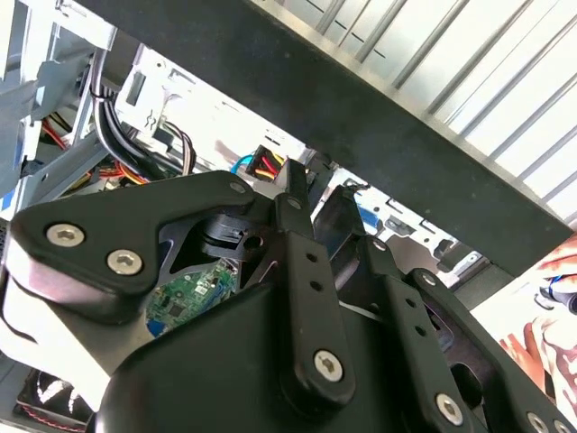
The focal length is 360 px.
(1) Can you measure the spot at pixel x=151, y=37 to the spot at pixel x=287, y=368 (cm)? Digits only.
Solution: 13.2
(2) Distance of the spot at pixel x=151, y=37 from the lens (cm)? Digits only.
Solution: 13.7
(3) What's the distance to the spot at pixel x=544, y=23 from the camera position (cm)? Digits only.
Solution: 27.4
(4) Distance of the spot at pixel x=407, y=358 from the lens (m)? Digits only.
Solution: 0.074
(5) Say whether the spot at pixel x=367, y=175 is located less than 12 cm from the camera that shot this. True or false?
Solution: False
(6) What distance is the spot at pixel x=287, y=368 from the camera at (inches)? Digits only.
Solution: 2.5
